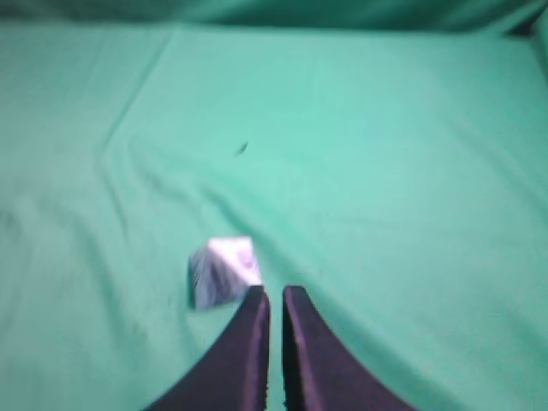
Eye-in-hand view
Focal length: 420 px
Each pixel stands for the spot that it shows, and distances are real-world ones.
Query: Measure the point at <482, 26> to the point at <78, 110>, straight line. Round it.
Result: 20 in
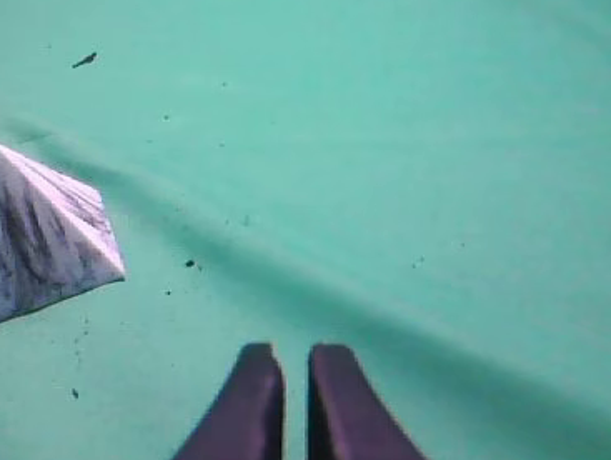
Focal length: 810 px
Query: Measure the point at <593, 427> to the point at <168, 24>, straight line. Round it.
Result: 13 in
